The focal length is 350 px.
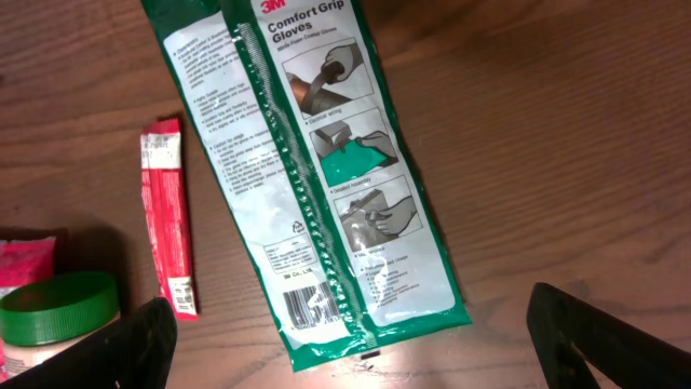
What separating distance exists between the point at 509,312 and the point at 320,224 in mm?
154

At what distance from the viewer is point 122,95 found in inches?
10.05

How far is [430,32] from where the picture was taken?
0.230m

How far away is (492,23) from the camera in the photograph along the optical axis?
0.740 feet

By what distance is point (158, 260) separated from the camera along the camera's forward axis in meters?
0.265

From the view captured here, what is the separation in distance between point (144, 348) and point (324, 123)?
0.557ft

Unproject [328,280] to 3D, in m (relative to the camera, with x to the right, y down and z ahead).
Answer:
(-0.010, 0.062, 0.247)

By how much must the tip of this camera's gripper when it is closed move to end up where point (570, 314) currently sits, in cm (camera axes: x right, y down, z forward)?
(5.1, -0.7, -1.7)

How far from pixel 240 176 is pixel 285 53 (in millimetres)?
87

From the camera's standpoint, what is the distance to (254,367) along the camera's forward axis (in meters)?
0.284

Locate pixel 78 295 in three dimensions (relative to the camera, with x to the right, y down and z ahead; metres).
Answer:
(-0.183, 0.071, 0.241)

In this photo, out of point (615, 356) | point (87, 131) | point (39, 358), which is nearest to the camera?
point (615, 356)

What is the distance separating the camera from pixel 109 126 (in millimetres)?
260

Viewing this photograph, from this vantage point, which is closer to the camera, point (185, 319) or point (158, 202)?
point (158, 202)

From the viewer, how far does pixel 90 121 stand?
26.1 centimetres

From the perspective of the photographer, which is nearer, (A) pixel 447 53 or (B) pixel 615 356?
(B) pixel 615 356

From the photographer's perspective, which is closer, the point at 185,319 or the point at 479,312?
the point at 479,312

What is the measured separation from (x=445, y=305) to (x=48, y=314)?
26.1cm

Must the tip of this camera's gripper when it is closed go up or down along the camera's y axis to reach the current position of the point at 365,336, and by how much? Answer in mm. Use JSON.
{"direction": "down", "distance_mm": 70}

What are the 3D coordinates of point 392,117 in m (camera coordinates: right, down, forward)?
(0.033, -0.050, 0.230)

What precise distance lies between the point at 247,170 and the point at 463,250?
16.3cm

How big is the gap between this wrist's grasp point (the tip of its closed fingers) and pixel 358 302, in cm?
15.9

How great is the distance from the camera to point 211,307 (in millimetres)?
278

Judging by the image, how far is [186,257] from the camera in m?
0.265

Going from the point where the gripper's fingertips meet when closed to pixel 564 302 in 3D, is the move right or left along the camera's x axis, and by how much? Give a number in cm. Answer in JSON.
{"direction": "right", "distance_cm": 5.2}

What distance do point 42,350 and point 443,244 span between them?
0.897 feet

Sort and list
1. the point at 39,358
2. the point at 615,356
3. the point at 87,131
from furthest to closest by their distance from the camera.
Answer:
the point at 87,131 → the point at 39,358 → the point at 615,356
